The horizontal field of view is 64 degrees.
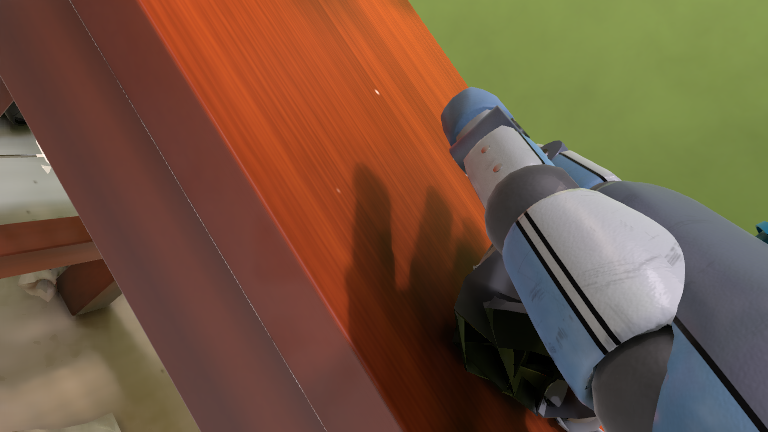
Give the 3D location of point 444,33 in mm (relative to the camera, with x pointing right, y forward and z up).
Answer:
(169, 1713, 510)

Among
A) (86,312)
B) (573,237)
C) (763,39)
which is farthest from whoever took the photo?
(763,39)

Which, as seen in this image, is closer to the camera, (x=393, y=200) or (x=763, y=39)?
(x=393, y=200)

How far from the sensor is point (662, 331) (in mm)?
77

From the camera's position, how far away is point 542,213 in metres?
0.096

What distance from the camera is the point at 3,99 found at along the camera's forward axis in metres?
0.214

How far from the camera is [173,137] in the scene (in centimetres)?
13.0

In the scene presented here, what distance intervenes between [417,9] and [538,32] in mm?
349

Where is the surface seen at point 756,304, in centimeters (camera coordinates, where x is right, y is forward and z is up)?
(4.1, 6.8, -1.0)

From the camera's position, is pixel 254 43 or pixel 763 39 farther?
pixel 763 39

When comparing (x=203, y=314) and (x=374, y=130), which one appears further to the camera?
(x=374, y=130)

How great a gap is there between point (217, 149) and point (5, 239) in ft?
0.929

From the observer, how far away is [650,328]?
0.250 ft

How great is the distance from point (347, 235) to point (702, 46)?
1599 millimetres

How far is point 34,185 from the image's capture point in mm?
532

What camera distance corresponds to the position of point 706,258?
3.18 inches

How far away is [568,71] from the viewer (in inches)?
63.02

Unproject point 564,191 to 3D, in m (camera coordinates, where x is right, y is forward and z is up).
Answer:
(0.029, 0.099, 0.004)

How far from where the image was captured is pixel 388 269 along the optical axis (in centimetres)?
14.9

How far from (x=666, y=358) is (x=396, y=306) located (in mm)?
75

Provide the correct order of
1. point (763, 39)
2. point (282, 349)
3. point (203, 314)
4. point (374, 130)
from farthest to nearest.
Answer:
point (763, 39), point (374, 130), point (203, 314), point (282, 349)

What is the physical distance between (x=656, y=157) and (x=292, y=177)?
1.581m

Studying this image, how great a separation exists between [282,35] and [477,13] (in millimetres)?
1595
